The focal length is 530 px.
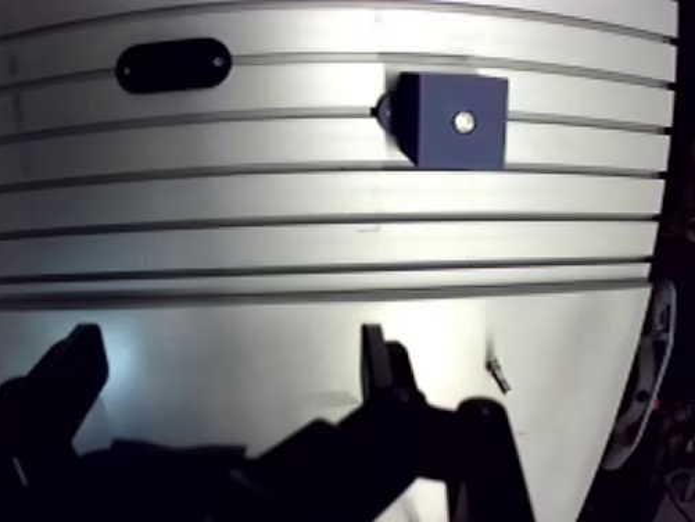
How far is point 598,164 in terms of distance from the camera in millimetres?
500

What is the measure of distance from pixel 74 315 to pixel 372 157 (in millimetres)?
337

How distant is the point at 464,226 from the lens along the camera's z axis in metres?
0.513

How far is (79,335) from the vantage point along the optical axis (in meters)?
0.147

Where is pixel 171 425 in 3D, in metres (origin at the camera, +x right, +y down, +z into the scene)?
(-0.196, 0.184, 0.552)

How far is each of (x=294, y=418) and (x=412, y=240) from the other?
0.231 metres

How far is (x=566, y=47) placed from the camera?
45.3 cm

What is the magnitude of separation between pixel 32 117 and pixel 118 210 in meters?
0.129

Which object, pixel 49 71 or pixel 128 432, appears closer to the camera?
pixel 49 71

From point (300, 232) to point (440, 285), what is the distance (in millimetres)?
151

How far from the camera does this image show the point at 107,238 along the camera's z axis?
0.482 meters

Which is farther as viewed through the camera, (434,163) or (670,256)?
(670,256)

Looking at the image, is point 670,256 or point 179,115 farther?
point 670,256

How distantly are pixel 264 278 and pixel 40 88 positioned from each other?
0.952ft

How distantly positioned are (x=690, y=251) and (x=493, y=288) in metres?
1.594

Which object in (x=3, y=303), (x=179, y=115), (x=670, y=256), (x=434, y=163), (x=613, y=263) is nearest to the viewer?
(x=434, y=163)

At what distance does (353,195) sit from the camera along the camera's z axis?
0.491 metres

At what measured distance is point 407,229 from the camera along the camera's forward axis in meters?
0.508

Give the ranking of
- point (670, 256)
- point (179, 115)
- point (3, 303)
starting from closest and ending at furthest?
point (179, 115)
point (3, 303)
point (670, 256)

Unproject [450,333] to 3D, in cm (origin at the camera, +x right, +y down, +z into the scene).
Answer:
(10.7, 7.5, 54.3)

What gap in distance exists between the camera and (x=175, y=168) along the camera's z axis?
46.4 centimetres

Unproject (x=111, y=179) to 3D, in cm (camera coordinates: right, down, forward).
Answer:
(-22.3, -7.8, 46.6)

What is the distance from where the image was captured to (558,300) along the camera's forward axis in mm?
542
